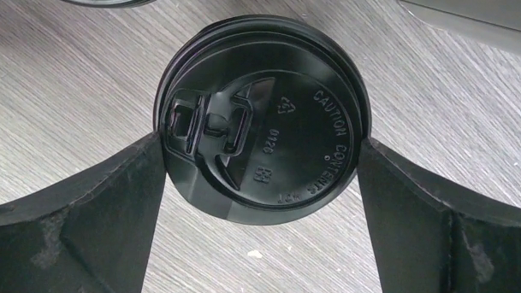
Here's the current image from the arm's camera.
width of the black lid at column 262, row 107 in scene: 8.0 cm
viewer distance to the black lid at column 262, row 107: 13.9 cm
